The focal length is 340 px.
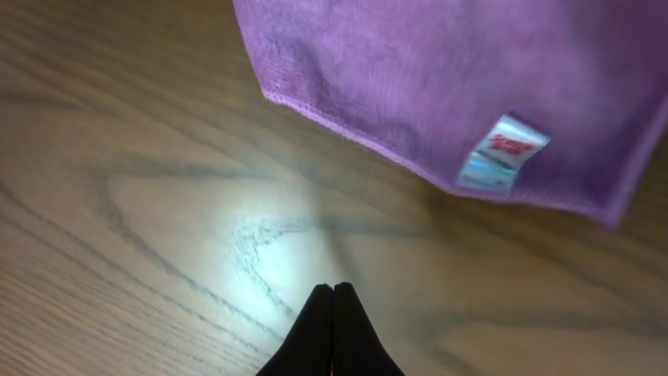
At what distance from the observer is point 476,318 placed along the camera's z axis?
0.157 metres

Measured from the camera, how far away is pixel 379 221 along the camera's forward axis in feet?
0.528

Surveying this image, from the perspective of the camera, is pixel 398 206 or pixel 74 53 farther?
pixel 74 53

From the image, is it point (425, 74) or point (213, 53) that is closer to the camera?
point (425, 74)

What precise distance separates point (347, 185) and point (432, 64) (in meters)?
0.066

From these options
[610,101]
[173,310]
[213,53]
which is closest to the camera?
[610,101]

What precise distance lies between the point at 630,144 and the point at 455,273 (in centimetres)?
8.8

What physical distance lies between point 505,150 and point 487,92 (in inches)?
1.03

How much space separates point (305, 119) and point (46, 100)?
15.4 cm

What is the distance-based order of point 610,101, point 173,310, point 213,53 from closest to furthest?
point 610,101
point 213,53
point 173,310

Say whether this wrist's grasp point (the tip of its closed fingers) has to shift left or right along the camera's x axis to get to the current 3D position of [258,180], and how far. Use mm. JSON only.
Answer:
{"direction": "left", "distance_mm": 36}

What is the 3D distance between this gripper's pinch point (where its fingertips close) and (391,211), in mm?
74

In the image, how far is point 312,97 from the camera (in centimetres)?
15.6

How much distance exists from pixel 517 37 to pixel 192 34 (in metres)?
0.151

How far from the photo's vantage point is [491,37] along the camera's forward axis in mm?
141

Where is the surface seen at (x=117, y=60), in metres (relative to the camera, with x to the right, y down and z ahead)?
(-0.114, -0.068, 0.180)

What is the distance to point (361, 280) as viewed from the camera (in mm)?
165

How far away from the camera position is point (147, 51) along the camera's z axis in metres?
0.176

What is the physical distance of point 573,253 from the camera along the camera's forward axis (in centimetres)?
14.6

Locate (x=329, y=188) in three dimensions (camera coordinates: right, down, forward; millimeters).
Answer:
(-1, 1, 164)

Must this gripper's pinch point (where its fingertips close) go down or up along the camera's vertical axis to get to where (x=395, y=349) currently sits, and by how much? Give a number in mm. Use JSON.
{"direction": "down", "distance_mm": 45}

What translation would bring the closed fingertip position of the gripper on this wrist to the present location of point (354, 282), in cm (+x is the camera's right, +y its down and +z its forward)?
(1.2, 1.2, 7.2)

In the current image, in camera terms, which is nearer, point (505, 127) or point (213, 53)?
point (505, 127)

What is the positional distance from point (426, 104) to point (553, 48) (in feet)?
0.178

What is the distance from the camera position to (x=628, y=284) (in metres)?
0.143

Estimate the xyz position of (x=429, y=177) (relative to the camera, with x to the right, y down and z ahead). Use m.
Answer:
(0.044, -0.004, 0.151)

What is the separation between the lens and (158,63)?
0.575 ft
